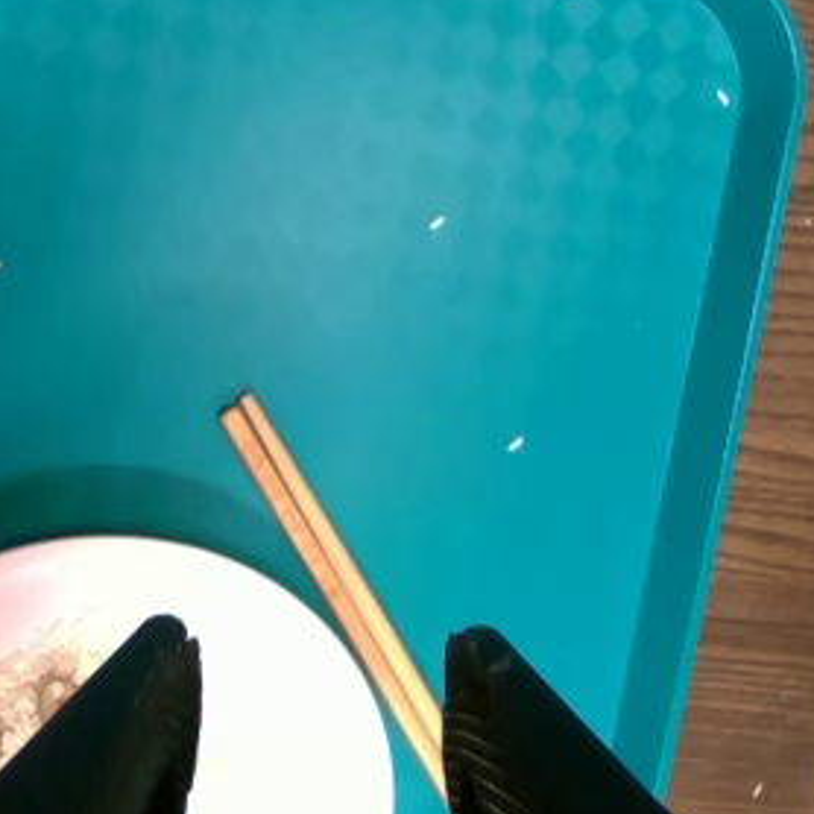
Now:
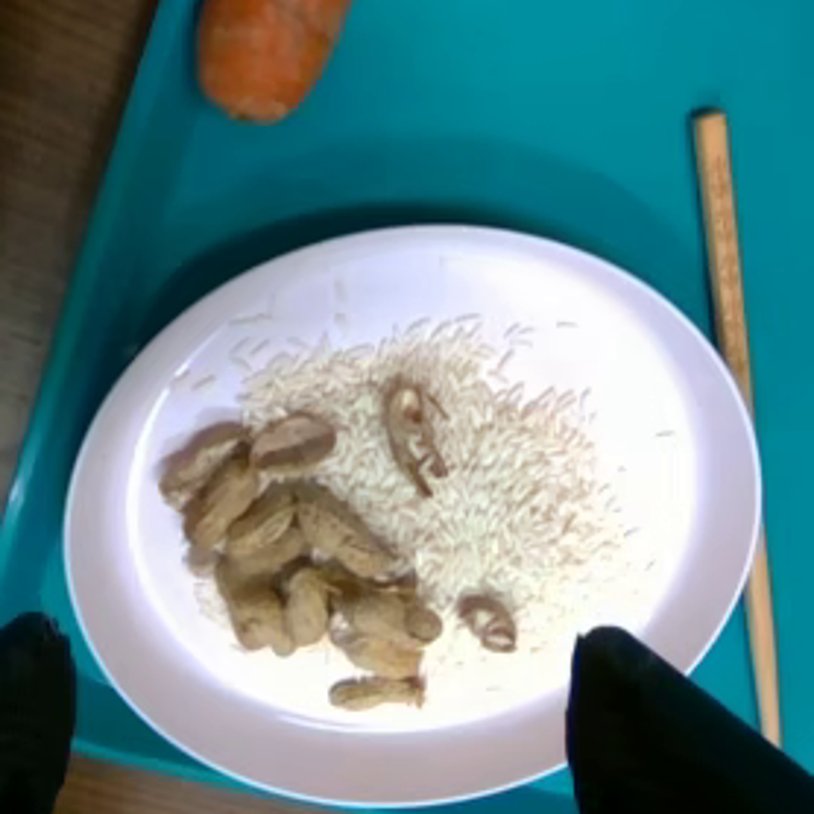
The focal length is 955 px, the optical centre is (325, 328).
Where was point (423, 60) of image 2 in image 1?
[2, 417]
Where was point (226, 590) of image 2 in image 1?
out of view
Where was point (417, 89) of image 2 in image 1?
[4, 439]
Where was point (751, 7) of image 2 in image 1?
[242, 318]
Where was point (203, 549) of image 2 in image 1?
out of view
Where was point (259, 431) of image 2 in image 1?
out of view
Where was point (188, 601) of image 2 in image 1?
out of view
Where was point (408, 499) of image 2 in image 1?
hidden
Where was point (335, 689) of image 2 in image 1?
out of view
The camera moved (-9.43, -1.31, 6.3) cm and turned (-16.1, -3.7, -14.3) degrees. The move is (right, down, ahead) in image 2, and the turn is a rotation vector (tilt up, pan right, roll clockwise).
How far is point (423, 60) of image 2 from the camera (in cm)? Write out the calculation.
Match in image 1: (2, 417)
Lens distortion: small
With the camera's turn undone = (2, 417) rotated by (16.1, 3.7, 14.3) degrees = (84, 74)
Shift in x = 84 - 423 = -339 px
Pixels from centre = 84 - 325 = -241 px
Depth = (focal length * move right - pixels from centre * move ahead) / shift = (955 * (-9.43) - (-241) * 6.3) / (-339) = (-9005.65 - (-1518.3)) / (-339) = -7487.35 / (-339) = 22.1 cm
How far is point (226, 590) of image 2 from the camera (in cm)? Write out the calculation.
Match in image 1: out of view, so can't triangulate
Depth by eye ~ 25.4 cm
